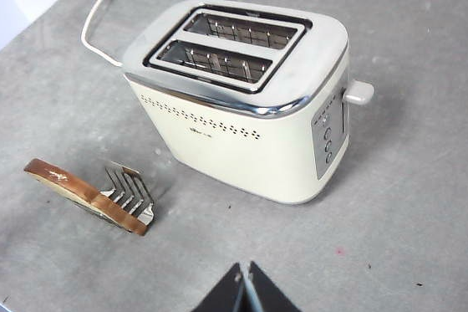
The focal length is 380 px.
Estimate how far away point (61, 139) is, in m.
0.666
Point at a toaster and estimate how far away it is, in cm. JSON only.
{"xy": [246, 109], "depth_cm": 35.3}
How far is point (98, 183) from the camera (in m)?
0.589
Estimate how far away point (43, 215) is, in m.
0.577
